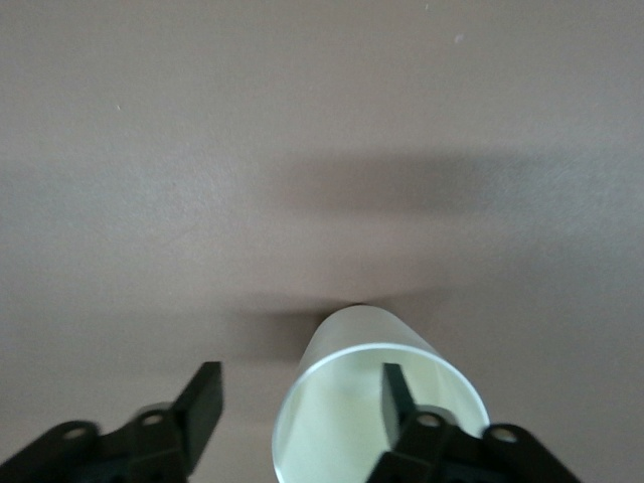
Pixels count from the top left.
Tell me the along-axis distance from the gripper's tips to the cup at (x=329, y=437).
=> about 12 mm
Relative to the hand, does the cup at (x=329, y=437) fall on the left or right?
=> right
